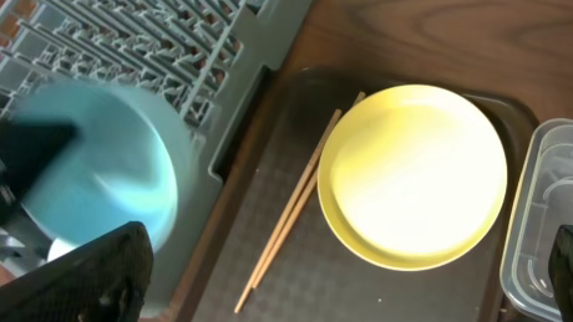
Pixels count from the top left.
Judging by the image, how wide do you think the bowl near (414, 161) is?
18.5 centimeters
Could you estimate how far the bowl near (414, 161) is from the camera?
41.3 centimeters
